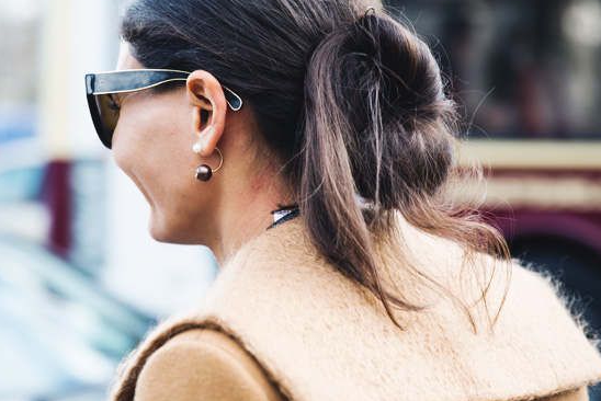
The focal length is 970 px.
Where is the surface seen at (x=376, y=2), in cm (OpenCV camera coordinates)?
(11, -29, 141)

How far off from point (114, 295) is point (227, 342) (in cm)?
273

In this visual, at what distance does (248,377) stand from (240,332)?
0.05 m

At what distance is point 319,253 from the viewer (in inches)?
47.5

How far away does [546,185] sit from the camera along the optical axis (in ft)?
18.2

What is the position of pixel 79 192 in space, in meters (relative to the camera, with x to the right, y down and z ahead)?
(-1.53, -0.06, 6.63)

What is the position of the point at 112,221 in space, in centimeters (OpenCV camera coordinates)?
(-128, 15, 654)

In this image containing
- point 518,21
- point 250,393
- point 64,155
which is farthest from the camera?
point 64,155

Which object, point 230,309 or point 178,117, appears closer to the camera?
point 230,309

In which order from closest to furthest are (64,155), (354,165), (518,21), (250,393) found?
(250,393), (354,165), (518,21), (64,155)

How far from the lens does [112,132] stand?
152cm

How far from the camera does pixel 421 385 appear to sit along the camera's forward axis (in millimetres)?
1163

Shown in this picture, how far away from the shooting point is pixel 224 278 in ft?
3.85

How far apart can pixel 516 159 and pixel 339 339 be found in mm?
4678

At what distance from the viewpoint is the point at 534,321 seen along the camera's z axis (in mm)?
1383

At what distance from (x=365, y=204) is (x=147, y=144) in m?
0.33

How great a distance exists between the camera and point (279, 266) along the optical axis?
3.86ft

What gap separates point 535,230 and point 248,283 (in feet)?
15.2

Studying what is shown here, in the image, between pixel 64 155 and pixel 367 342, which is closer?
pixel 367 342

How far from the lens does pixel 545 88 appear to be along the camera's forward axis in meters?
5.67

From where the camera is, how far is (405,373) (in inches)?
45.5

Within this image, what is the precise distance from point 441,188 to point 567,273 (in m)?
4.42

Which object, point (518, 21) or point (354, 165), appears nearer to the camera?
point (354, 165)
